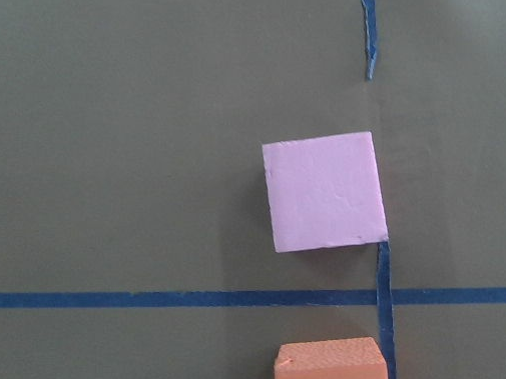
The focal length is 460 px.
How much is the width of the pink block @ (326, 200)? [meters] Tell me briefly.
Looks like 0.066 meters.

What is the distance between the orange block @ (337, 356) and the pink block @ (326, 200), measured point to point? [meters] Tell me briefly.
Around 0.101 meters, point to point.

Say the depth of the orange block @ (337, 356). [meters] Answer in a sentence.
It's 0.291 meters away.

Give the depth of the pink block @ (326, 200) relative to the camera. [meters] Tell me briefly.
Maybe 0.275 meters.

